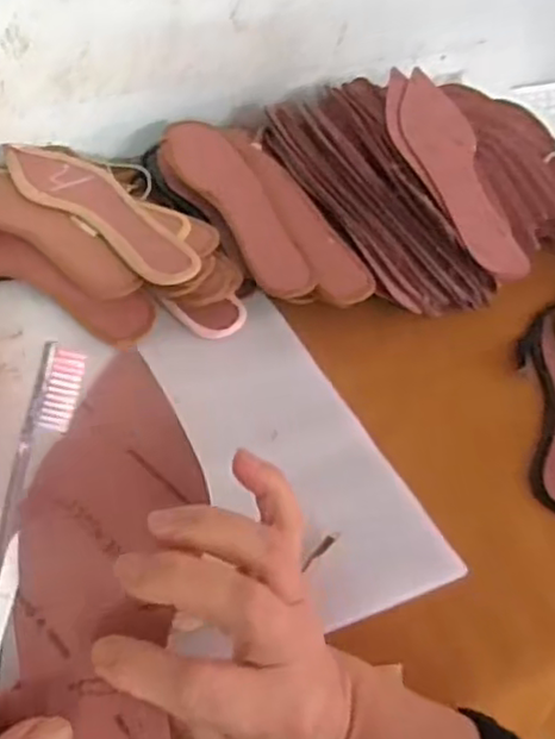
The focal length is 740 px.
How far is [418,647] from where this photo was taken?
0.476 meters

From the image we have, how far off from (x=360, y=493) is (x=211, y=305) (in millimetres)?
195

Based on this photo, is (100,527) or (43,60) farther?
(43,60)

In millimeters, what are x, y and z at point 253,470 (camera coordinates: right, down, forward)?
(-12, 39, 296)

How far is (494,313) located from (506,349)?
39 millimetres

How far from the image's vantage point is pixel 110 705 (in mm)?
265

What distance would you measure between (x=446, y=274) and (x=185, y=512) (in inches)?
17.58

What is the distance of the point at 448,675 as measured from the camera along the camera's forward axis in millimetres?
469

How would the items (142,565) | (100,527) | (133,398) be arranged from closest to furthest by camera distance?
1. (142,565)
2. (100,527)
3. (133,398)

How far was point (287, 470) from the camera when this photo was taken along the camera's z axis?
21.52 inches

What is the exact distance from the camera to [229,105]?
30.86 inches

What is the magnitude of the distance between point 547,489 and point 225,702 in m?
0.387

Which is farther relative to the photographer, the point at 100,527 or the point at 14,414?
the point at 14,414

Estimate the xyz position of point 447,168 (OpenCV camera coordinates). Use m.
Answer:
(0.149, -0.187, 0.698)

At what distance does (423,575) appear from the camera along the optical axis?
1.666 feet

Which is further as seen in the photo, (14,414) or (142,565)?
(14,414)

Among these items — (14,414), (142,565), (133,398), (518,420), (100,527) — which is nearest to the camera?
(142,565)

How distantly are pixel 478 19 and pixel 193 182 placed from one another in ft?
1.545

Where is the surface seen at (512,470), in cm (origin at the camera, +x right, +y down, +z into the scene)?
(16.4, 7.1, 57.9)

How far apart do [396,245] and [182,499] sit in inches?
16.49

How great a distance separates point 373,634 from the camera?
18.85 inches

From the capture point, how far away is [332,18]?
798 millimetres

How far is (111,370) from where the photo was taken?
0.351 metres
